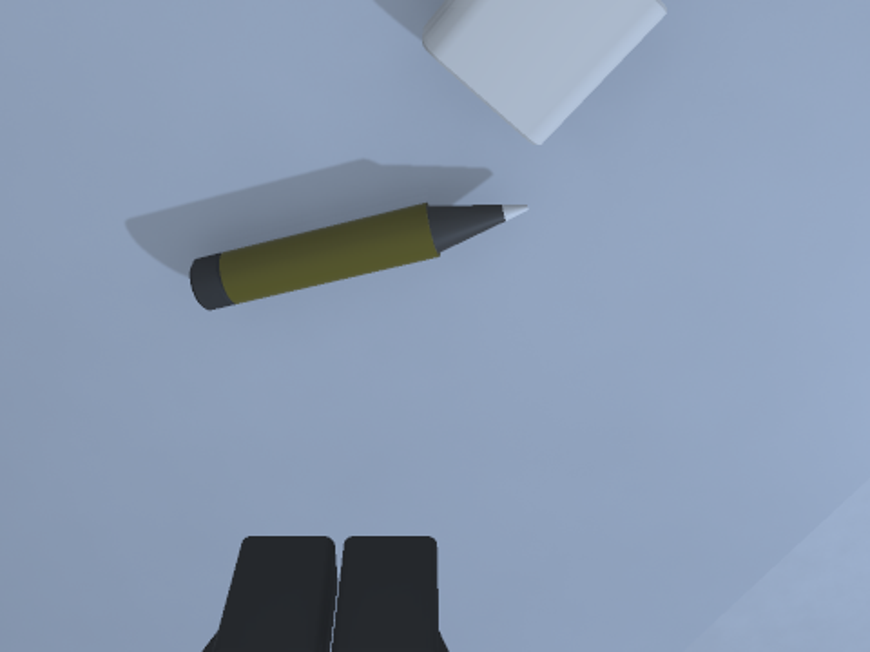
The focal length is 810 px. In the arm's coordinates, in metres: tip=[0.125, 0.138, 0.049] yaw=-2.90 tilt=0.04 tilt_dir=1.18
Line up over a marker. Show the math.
Marker: at (339, 252)
Going straight down, the gripper lands at: (395, 181)
Gap right in the image ≈ -0.014 m
Gap up in the image ≈ -0.013 m
Image right, in the arm's axes = (cos(yaw), sin(yaw)) = (cos(-2.90), sin(-2.90)) = (-0.971, -0.239)
Image up, in the arm's axes = (-sin(yaw), cos(yaw)) = (0.239, -0.971)
Move = gap right * image right + gap up * image up = -0.014 * (-0.971, -0.239) + (-0.013) * (0.239, -0.971) = (0.010, 0.016) m
Goal = tip + move = (0.125, 0.138) + (0.010, 0.016) = (0.135, 0.154) m
Distance to move = sqrt(0.010^2 + 0.016^2) = 0.019 m
Lined up already (within 0.02 m)? 0.019 < 0.02, so yes
